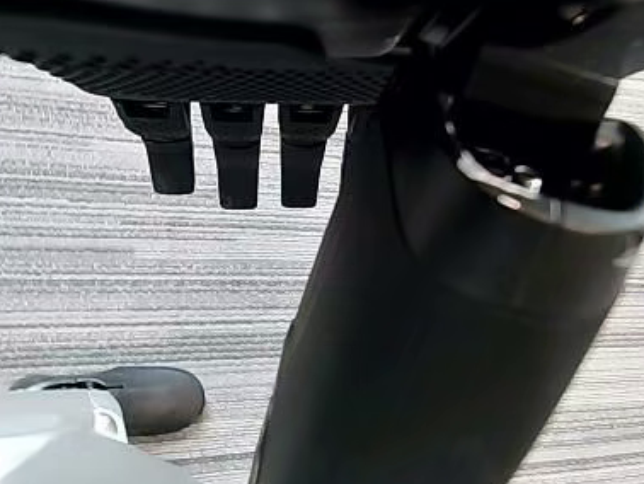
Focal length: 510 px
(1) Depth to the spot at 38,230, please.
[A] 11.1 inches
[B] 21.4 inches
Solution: [B]
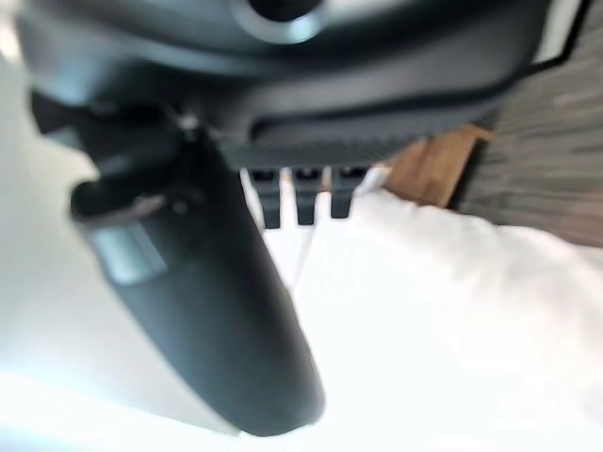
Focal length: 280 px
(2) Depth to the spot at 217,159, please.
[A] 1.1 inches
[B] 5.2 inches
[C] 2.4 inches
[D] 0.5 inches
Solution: [C]
